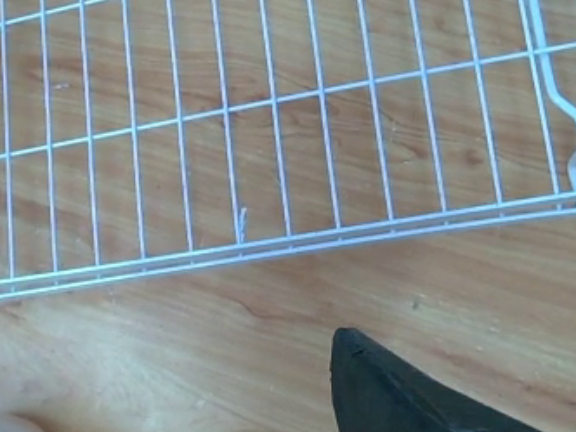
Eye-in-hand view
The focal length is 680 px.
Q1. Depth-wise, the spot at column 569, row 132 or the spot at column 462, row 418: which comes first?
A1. The spot at column 462, row 418

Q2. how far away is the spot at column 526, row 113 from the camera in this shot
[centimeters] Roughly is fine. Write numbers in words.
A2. Forty centimetres

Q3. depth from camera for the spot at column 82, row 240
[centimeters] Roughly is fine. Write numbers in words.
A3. Forty-one centimetres

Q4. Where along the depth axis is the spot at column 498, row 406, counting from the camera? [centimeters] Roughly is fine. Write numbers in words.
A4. Thirty-seven centimetres

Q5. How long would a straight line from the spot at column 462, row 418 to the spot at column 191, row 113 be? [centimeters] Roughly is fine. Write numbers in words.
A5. Thirty-five centimetres

